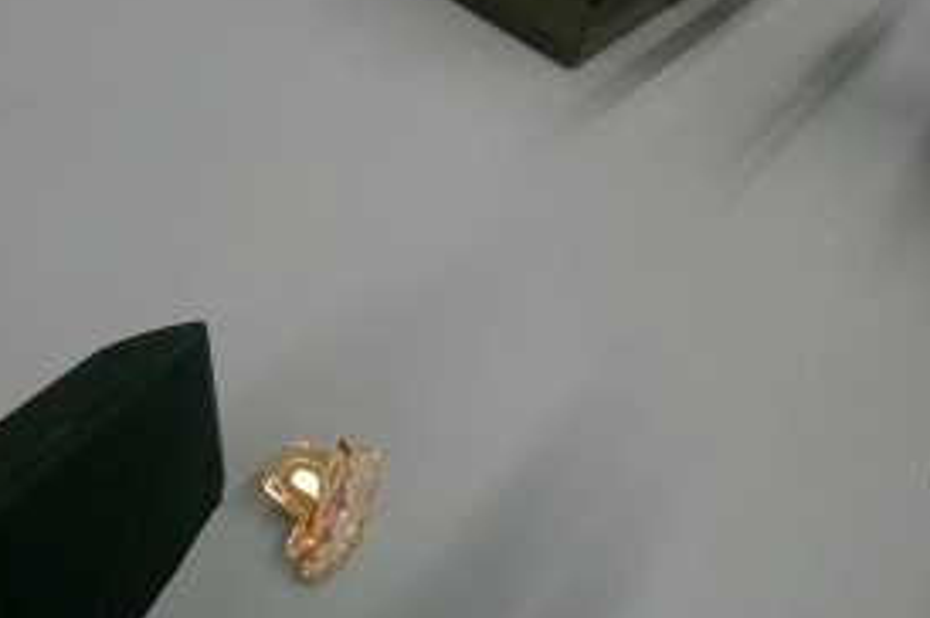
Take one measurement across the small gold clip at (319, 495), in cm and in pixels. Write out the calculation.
Actual size ≈ 3.5 cm
Edges: (319, 446), (319, 578)
Size in pixels = 578 - 446 = 132 px
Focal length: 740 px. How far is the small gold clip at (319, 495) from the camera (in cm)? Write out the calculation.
Depth = focal length × actual size / size in pixels = 740 × 3.5 / 132 = 19.6 cm
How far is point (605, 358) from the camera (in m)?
0.257
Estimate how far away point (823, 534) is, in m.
0.230
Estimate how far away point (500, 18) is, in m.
0.359
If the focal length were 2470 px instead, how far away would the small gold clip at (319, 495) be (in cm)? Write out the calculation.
Depth = focal length × actual size / size in pixels = 2470 × 3.5 / 132 = 65.5 cm
